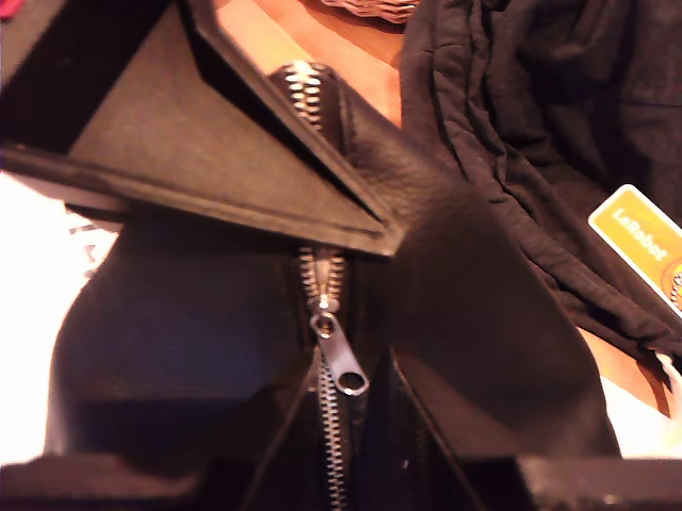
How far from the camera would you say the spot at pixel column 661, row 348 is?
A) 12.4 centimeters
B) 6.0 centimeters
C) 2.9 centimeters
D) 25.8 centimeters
D
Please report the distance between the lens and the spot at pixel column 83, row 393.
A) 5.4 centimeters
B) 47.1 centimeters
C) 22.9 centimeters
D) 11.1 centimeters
D
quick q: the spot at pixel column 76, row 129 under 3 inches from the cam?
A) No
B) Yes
A
